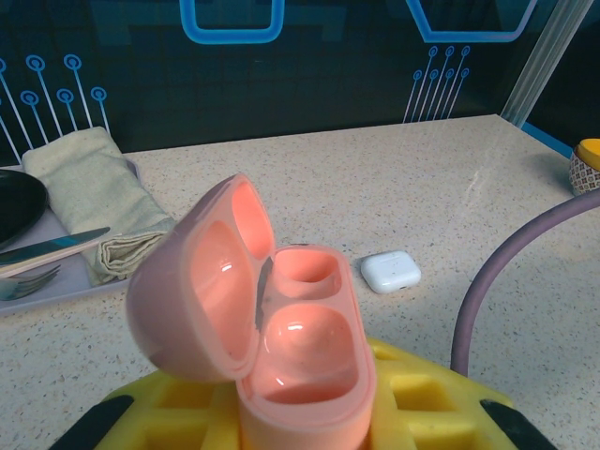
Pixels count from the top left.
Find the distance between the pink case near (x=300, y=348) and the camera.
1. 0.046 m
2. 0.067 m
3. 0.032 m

2

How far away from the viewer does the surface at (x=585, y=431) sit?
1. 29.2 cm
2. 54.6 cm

1

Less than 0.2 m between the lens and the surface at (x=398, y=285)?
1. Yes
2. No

2

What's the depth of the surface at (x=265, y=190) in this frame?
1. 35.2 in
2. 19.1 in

2

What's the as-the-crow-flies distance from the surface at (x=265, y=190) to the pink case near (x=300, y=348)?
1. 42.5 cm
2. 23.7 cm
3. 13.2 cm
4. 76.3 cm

1

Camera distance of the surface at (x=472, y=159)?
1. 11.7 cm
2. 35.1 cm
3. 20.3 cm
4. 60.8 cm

4

